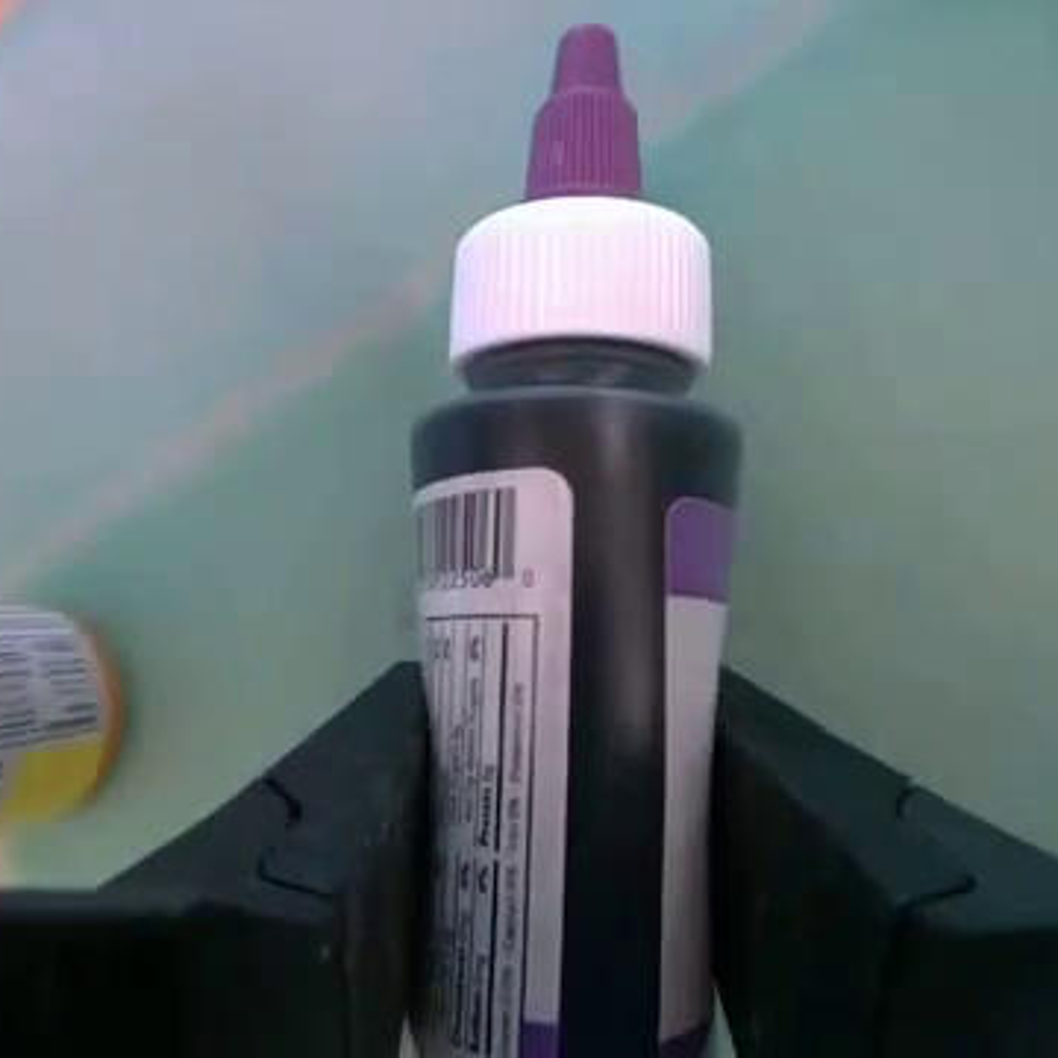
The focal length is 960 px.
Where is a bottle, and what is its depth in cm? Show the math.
Location: (574, 465)
Endpoints: (418, 542), (730, 542)
Apparent size = 730 − 418 = 312 px
Actual size ≈ 2.9 cm
Depth = focal length × actual size ÷ apparent size = 960 × 2.9 ÷ 312 = 8.9 cm
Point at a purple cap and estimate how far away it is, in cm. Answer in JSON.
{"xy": [586, 145], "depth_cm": 9.5}
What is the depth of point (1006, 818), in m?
0.11
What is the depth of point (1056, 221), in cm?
11.0
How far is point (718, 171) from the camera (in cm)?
12.4
